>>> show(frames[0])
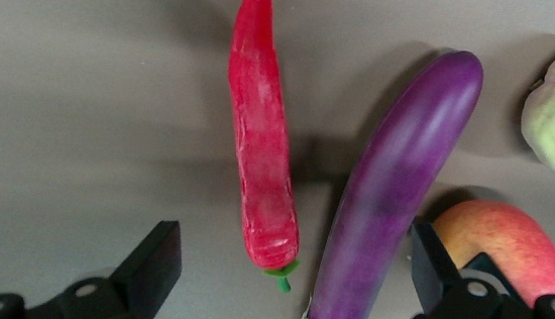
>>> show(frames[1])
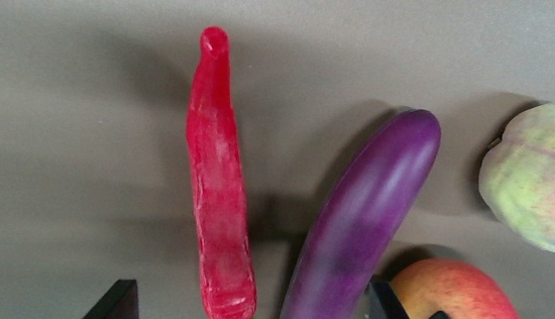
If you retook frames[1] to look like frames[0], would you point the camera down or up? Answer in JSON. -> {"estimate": "down"}
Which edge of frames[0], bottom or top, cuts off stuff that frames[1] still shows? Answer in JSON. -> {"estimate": "top"}
